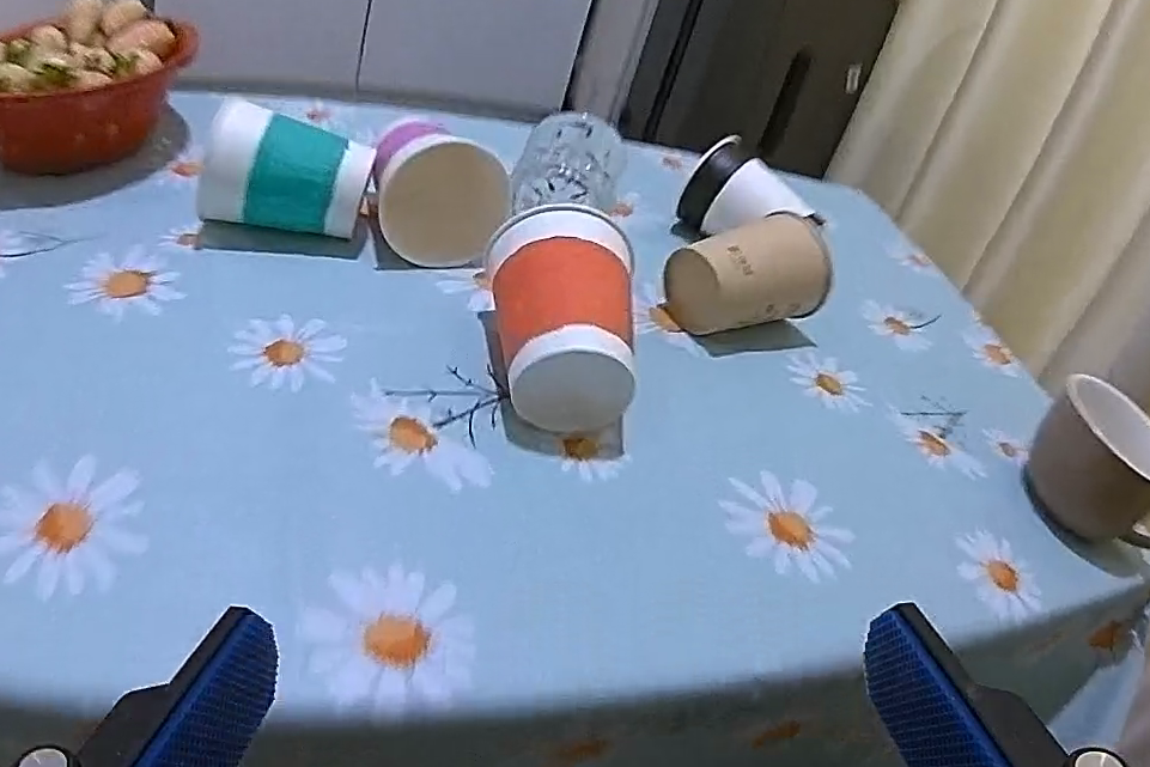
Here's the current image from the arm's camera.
How wide does the brown paper cup located at (767, 269) measure?
Options: 6 cm | 4 cm
6 cm
Looking at the orange-and-white paper cup located at (561, 259), how wide is it?
Options: 25 cm | 12 cm | 6 cm | 52 cm
6 cm
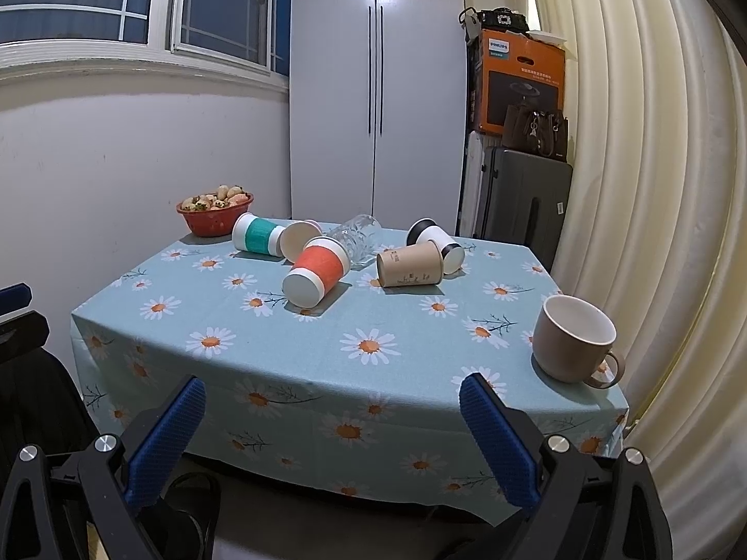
How wide does the brown cup located at (407, 266) measure?
Options: 9 cm | 13 cm | 6 cm | 4 cm
6 cm
